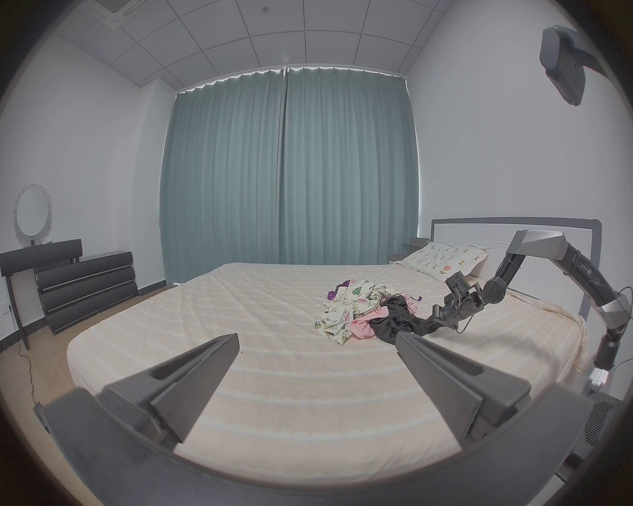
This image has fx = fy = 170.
Q1. What depth would a depth sensor at the camera report for the spot at (377,202)? Answer in meters. Answer in a sentence.
A1. It's about 1.82 m away.

Q2. I want to know how far the spot at (366,398) is from the camera. Answer in meters. Answer in a sentence.
A2. The spot at (366,398) sits about 0.27 m away.

Q3. distance from camera to the spot at (290,105)? Answer in meters. Answer in a sentence.
A3. That's 1.62 m.

Q4. dist the spot at (290,105) to the spot at (263,132)? Answer in meters. Tell me briefly.
A4. Somewhere around 0.48 m.

Q5. how far away is the spot at (263,132) from the camera in this shot
Answer in meters. Tell me briefly.
A5. Roughly 1.67 m.

